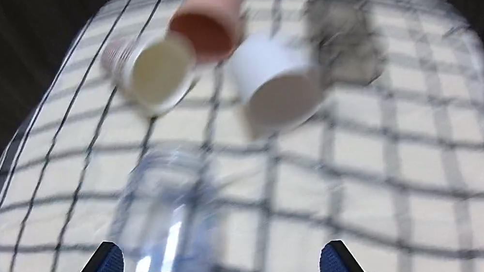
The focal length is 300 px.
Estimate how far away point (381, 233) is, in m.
0.19
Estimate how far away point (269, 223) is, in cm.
21.4
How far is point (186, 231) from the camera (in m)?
0.22
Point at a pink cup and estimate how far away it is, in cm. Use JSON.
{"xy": [210, 22], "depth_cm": 27.4}
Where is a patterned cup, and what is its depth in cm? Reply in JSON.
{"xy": [159, 73], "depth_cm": 26.7}
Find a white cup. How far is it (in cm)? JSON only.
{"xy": [278, 78], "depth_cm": 20.3}
